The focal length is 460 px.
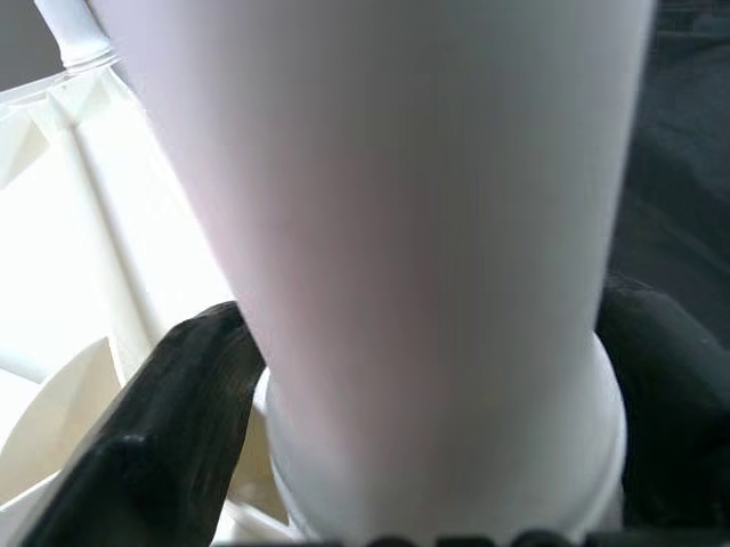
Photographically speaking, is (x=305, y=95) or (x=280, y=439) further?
(x=280, y=439)

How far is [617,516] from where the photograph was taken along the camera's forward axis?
0.064 meters

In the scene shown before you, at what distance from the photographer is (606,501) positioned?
63mm

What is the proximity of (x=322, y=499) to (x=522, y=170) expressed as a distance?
0.053 m

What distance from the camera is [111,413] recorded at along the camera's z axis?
61 mm

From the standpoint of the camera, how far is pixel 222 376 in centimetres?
6.9

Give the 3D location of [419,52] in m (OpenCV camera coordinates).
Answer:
(0.005, -0.020, 0.042)

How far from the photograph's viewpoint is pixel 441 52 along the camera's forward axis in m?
0.042

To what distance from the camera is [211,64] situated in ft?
0.152

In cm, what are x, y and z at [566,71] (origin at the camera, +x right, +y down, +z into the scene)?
(2.1, -2.0, 4.7)

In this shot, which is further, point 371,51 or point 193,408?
point 193,408

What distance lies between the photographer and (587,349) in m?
0.062

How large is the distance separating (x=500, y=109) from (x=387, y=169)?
0.013 m

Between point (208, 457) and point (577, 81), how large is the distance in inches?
2.65

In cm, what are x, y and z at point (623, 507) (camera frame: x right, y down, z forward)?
(3.6, 3.4, 6.5)

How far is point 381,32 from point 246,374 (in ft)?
0.179

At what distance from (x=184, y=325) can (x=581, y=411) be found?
0.196 feet

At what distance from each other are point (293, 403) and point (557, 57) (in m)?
0.053

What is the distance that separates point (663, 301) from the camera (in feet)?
0.222

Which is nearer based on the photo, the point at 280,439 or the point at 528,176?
the point at 528,176

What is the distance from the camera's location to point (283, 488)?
0.245 ft
